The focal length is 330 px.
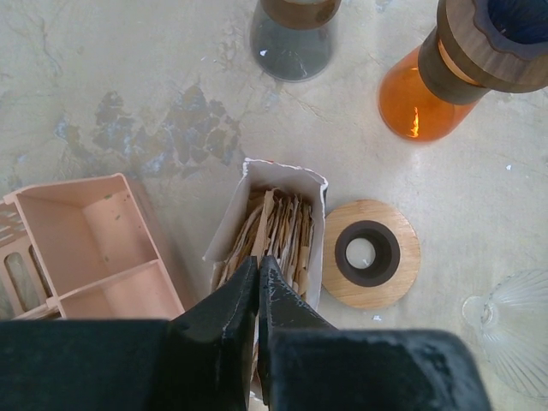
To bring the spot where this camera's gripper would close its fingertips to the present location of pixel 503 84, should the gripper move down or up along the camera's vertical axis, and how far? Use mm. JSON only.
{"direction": "up", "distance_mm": 104}

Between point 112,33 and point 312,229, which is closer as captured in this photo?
point 312,229

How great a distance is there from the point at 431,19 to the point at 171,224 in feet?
1.176

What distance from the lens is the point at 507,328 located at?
1.077 ft

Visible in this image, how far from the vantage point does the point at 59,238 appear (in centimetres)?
26.0

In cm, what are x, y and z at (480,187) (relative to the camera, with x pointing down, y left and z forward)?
(-2.2, -21.2, 34.5)

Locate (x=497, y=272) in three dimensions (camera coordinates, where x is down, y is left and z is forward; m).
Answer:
(0.065, -0.222, 0.335)

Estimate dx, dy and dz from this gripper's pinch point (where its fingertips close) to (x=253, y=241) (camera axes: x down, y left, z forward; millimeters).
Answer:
(-4, 8, 63)

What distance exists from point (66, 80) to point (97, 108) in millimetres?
44

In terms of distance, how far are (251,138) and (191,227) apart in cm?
10.7

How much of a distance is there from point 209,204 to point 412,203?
205mm

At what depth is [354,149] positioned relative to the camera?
343mm

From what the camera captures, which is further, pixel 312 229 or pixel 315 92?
pixel 315 92

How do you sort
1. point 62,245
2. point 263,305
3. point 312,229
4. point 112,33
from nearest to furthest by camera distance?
point 263,305, point 312,229, point 62,245, point 112,33

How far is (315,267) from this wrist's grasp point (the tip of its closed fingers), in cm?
6.6

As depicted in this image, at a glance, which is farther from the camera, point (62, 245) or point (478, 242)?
point (478, 242)

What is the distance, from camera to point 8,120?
0.330 metres

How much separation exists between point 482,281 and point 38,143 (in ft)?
1.528

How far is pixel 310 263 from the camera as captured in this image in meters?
0.210

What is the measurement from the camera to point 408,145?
0.347 m

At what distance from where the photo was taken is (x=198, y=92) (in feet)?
1.124

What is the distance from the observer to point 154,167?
33.1cm

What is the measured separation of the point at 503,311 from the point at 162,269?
33.1 centimetres

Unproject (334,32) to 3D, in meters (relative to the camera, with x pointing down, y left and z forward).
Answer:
(-0.190, -0.061, 0.359)

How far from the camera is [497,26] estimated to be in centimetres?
20.5

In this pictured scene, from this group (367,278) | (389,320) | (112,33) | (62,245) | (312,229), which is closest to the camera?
(312,229)

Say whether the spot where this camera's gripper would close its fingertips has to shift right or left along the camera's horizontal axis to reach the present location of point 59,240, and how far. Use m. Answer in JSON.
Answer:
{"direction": "left", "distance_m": 0.164}
